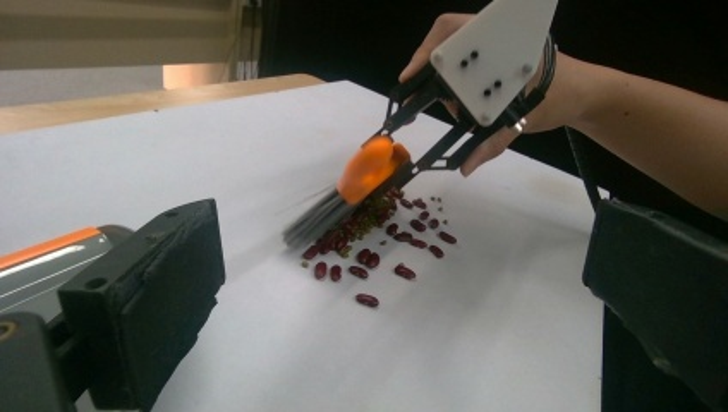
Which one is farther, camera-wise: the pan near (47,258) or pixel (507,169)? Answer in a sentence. Pixel (507,169), it's more distant.
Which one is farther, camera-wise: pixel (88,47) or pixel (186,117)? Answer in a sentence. Pixel (88,47), it's more distant.
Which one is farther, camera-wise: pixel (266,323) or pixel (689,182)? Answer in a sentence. Pixel (689,182), it's more distant.
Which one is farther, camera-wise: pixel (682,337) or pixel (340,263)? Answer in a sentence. Pixel (340,263), it's more distant.
